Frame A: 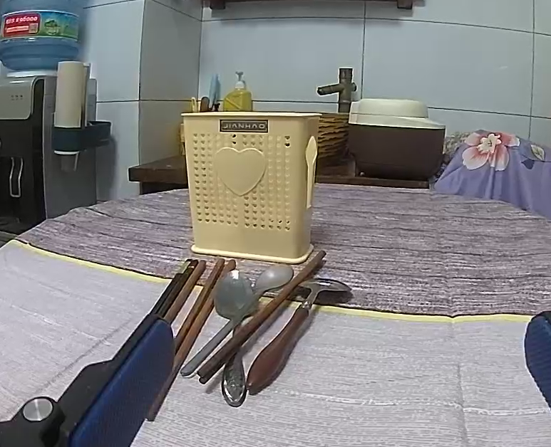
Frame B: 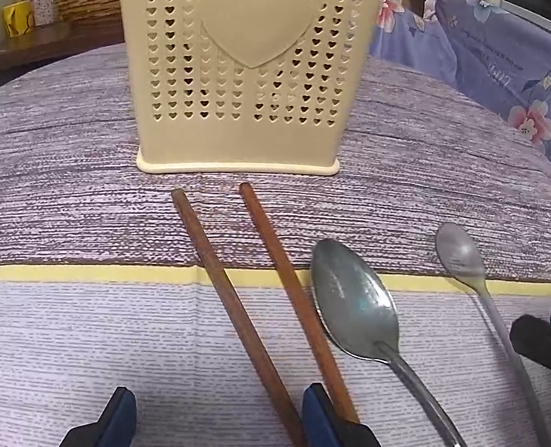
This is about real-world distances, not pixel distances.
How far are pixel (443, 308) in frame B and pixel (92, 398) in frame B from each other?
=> ~6.5 in
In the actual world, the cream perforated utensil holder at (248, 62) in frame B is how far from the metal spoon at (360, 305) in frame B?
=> Just about 5.3 in.
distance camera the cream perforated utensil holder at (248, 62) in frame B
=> About 7.1 in from the camera.
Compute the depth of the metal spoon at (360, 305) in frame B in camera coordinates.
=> The metal spoon at (360, 305) in frame B sits about 5.5 in away.
